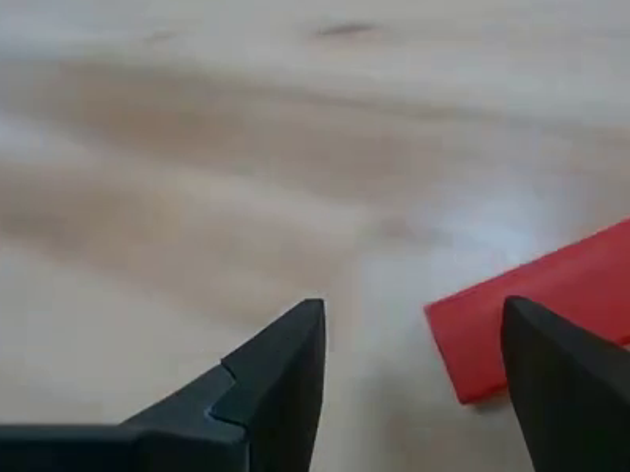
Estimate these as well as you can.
<question>Looking at this photo, what's the depth of the red block at [621, 283]?
Options: 0.120 m | 0.082 m | 0.057 m | 0.173 m</question>
<answer>0.120 m</answer>
<question>Which way and how far, horizontally and vertically, to line the fingers up with the red block at [621, 283]?
Options: left 0.050 m, up 0.003 m | right 0.050 m, up 0.003 m</question>
<answer>right 0.050 m, up 0.003 m</answer>
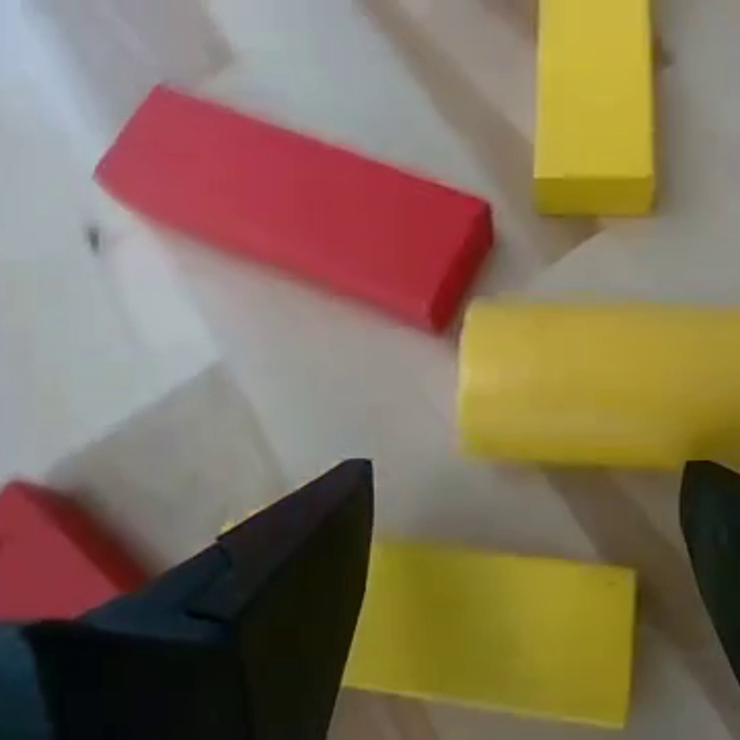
<question>Looking at this photo, what's the depth of the flat yellow block?
Options: 0.204 m | 0.679 m | 0.372 m | 0.112 m</question>
<answer>0.112 m</answer>
<question>Which way and how far, horizontally and vertically, to line the fingers up with the red bar?
Options: left 0.048 m, up 0.042 m | right 0.048 m, up 0.042 m | right 0.048 m, down 0.042 m | left 0.048 m, down 0.042 m</question>
<answer>left 0.048 m, up 0.042 m</answer>
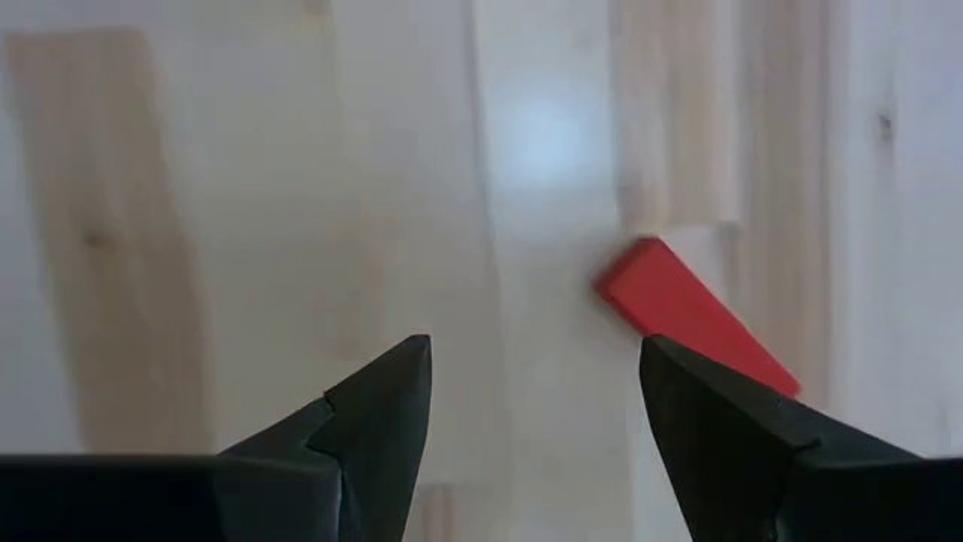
<question>Looking at this photo, what's the depth of the red wedge-looking block at [692, 319]?
Options: 0.084 m | 0.156 m</question>
<answer>0.156 m</answer>
